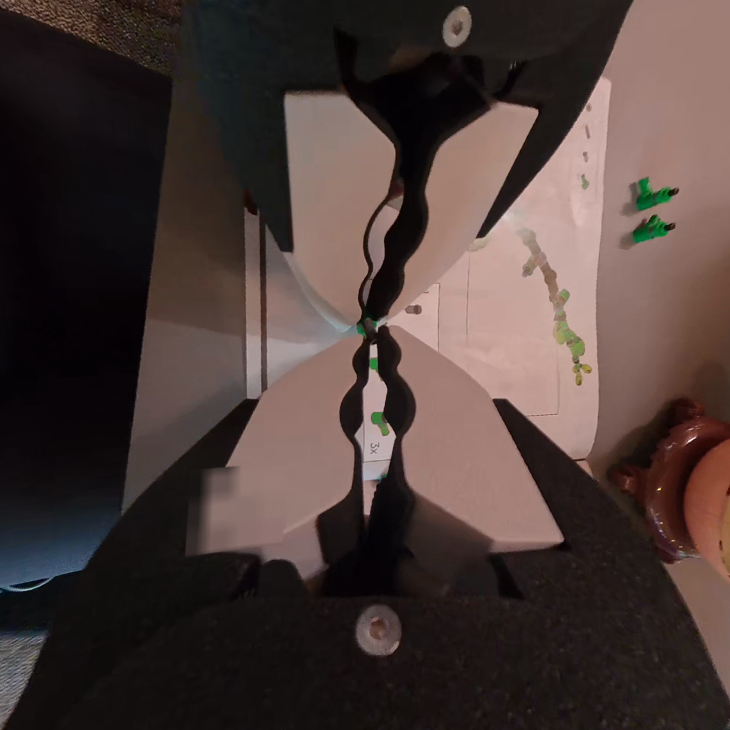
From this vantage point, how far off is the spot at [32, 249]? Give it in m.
0.23 m.
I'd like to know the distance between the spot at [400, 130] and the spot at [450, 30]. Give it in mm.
36 mm.
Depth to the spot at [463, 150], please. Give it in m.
0.10 m.
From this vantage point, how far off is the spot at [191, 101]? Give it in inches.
6 in.
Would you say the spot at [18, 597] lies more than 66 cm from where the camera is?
No.
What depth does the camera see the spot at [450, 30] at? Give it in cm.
7 cm.
